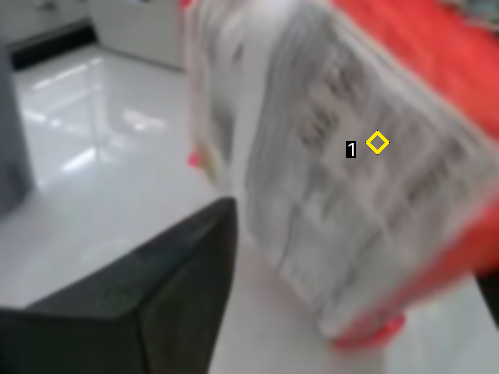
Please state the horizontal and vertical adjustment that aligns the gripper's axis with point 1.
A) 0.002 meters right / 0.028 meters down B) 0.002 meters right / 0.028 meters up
B

